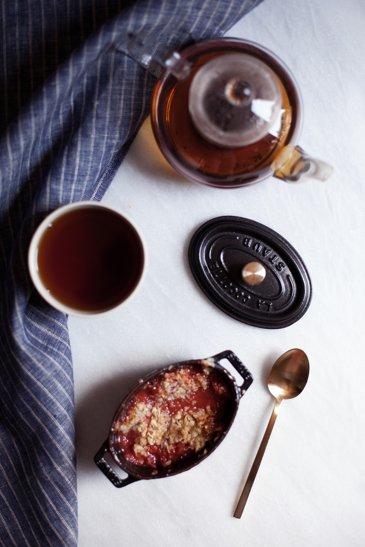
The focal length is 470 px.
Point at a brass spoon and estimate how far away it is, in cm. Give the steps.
Location: (280, 388)
Endpoints: (236, 518), (297, 349)
Span in pixels = √((297 − 236)² + (518 − 349)²) = 180 px
Real span ≈ 15.5 cm
Depth = focal length × real span / span in pixels = 470 × 15.5 / 180 = 40.5 cm
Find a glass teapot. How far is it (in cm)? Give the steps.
Location: (226, 111)
Endpoints: (126, 39), (325, 179)
Span in pixels = √((325 − 126)² + (179 − 39)²) = 243 px
Real span ≈ 18.0 cm
Depth = focal length × real span / span in pixels = 470 × 18.0 / 243 = 34.8 cm
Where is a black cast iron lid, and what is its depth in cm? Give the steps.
Location: (228, 264)
Endpoints: (196, 231), (304, 313)
Span in pixels = √((304 − 196)² + (313 − 231)²) = 136 px
Real span ≈ 11.5 cm
Depth = focal length × real span / span in pixels = 470 × 11.5 / 136 = 39.7 cm
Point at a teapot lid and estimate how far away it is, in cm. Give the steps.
Location: (234, 100)
Endpoints: (212, 142), (256, 58)
Span in pixels = √((256 − 212)² + (142 − 58)²) = 95 px
Real span ≈ 6.7 cm
Depth = focal length × real span / span in pixels = 470 × 6.7 / 95 = 33.1 cm
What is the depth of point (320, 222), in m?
0.421
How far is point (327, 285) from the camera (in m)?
0.423
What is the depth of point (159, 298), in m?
0.404
